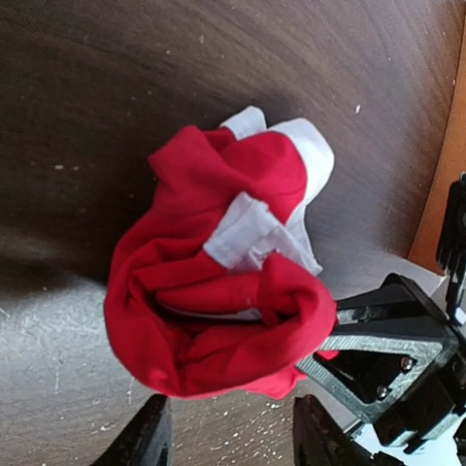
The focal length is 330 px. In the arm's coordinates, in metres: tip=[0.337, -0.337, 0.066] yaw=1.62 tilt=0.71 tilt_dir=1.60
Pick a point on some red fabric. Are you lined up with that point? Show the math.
Red fabric: pixel (186, 358)
Where the gripper would land if lowered straight down: (148, 323)
Error right in the picture ~ -0.005 m (measured parallel to the ground, though from here the point appears right of the landing spot)
Error up in the picture ~ 0.013 m (measured parallel to the ground, though from here the point appears below the landing spot)
Picture right, in the arm's axes = (cos(yaw), sin(yaw)) = (cos(1.62), sin(1.62)) = (-0.049, 0.999)
Picture up, in the arm's axes = (-sin(yaw), cos(yaw)) = (-0.999, -0.049)
Move = error right * picture right + error up * picture up = -0.005 * (-0.049, 0.999) + 0.013 * (-0.999, -0.049) = (-0.013, -0.006) m
Target = tip + move = (0.337, -0.337) + (-0.013, -0.006) = (0.324, -0.343) m
Length of the move = sqrt((-0.013)**2 + (-0.006)**2) = 0.014 m
Lined up (within 0.02 m)? 0.014 < 0.02, so yes
